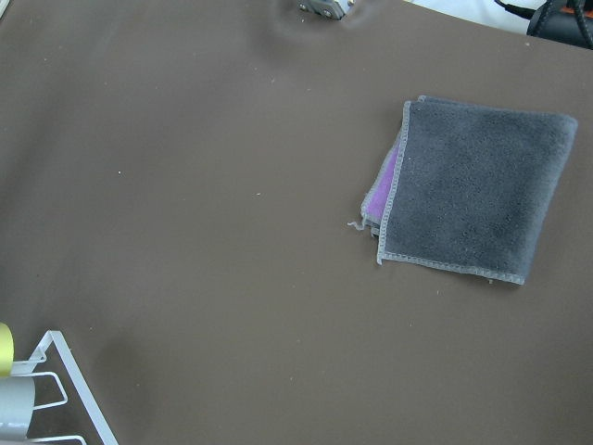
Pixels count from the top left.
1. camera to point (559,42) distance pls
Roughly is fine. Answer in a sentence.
Judging by eye, point (559,42) is 317 millimeters from the camera.
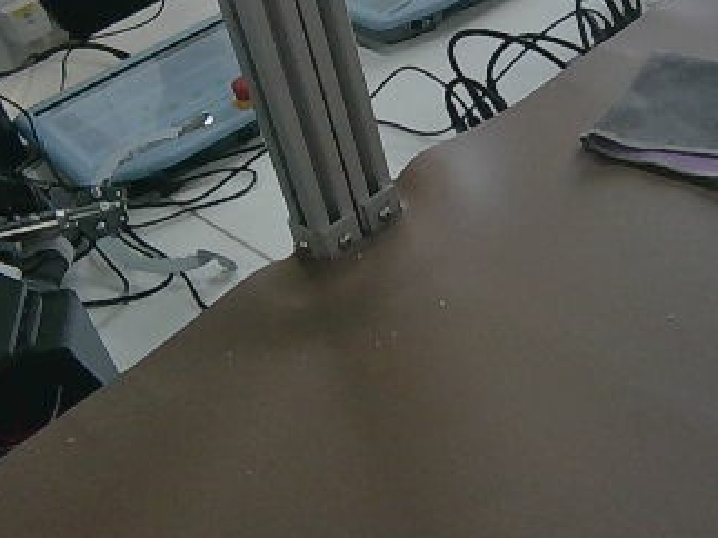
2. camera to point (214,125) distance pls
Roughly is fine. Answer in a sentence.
Judging by eye, point (214,125) is 1009 millimeters from the camera.
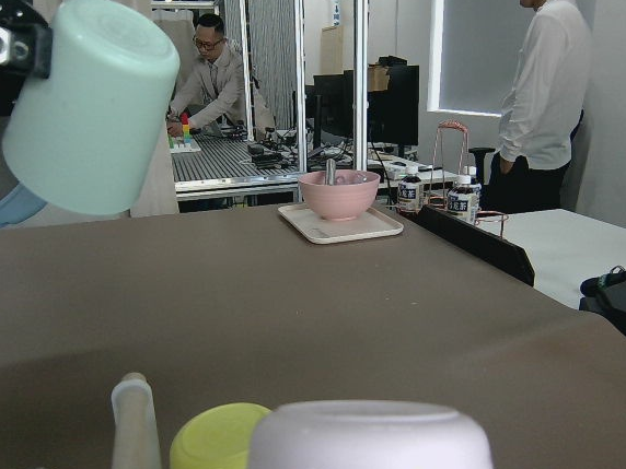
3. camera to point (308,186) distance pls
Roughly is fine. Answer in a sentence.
Judging by eye, point (308,186) is 1158 millimeters from the camera.
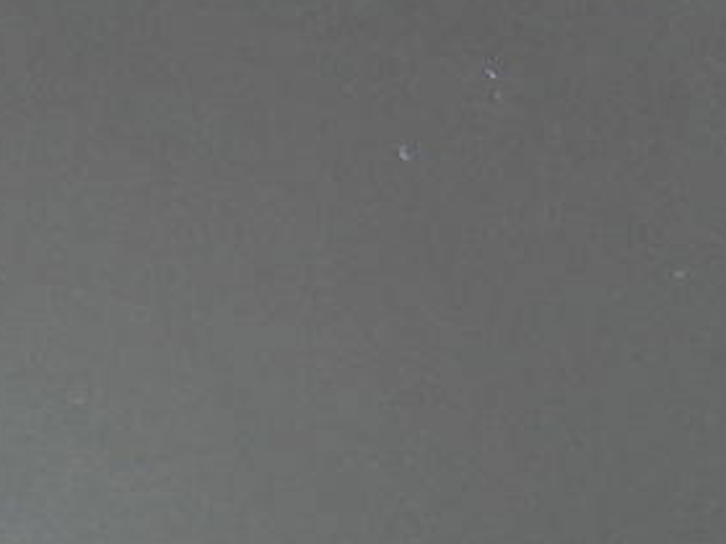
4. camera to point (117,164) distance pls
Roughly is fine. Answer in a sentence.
Judging by eye, point (117,164) is 278 millimeters from the camera.
